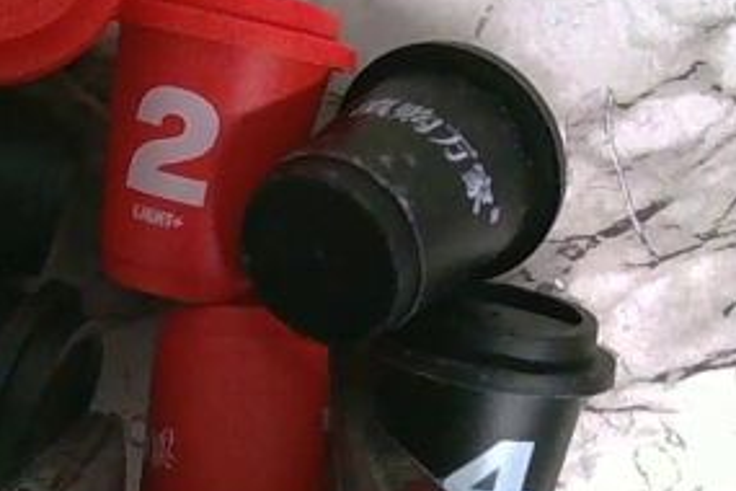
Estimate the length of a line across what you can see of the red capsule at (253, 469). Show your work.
Real span ≈ 2.6 cm
Opposite edges: (148, 454), (334, 481)
Apparent span = √((334 − 148)² + (481 − 454)²) = 188 px
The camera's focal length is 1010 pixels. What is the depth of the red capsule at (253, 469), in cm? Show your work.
Depth = focal length × real span ÷ apparent span = 1010 × 2.6 ÷ 188 = 14.0 cm
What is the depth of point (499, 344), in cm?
13.3
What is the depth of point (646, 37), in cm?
16.6
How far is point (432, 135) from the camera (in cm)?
12.7
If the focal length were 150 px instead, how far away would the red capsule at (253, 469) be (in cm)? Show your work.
Depth = focal length × real span ÷ apparent span = 150 × 2.6 ÷ 188 = 2.1 cm
